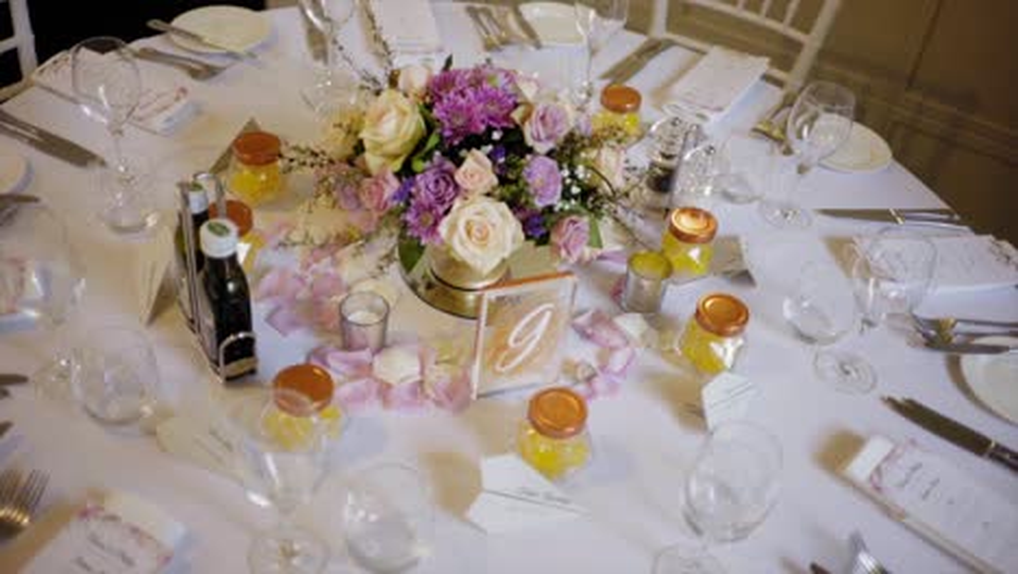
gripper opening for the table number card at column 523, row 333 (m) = 0.09
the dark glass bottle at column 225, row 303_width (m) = 0.05
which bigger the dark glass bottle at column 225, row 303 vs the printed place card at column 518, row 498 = dark glass bottle
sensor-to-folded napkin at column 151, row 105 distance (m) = 1.64
